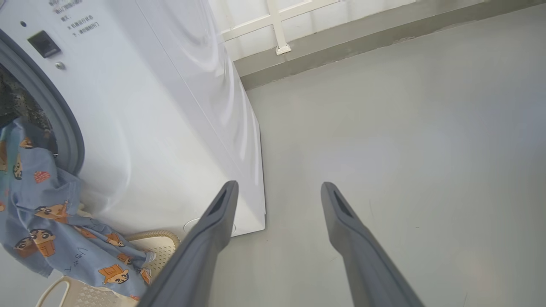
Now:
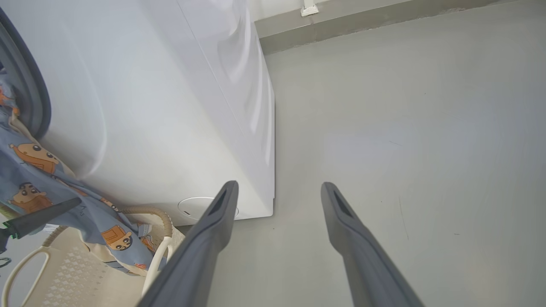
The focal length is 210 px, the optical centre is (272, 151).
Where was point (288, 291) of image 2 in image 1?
[283, 293]
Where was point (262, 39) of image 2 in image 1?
[242, 77]
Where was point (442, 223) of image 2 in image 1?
[403, 219]
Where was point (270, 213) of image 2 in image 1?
[263, 227]
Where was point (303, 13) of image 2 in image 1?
[277, 52]
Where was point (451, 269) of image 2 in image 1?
[413, 255]
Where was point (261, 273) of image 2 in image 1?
[259, 281]
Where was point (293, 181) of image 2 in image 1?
[280, 198]
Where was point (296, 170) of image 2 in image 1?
[282, 188]
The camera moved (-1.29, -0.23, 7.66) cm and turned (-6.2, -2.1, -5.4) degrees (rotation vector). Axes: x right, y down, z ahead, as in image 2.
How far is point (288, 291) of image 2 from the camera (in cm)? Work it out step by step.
In image 1: (283, 293)
Lens distortion: small
Without the rotation = (283, 293) rotated by (6.2, 2.1, 5.4) degrees = (278, 263)
Parallax in y = 263 - 291 = -28 px
Pixels from centre = 263 - 151 = 112 px
Depth = (focal length * move down - pixels from centre * move ahead) / parallax = (210 * (-0.23) - 112 * 7.66) / (-28) = (-48.3 - 857.92) / (-28) = -906.22 / (-28) = 32.4 cm
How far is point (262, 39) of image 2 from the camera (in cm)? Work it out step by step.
In image 1: (242, 77)
Lens distortion: small
Without the rotation = (242, 77) rotated by (6.2, 2.1, 5.4) degrees = (257, 48)
Parallax in y = 48 - 39 = 9 px, too small to triangulate
Depth ~ 74.8 cm
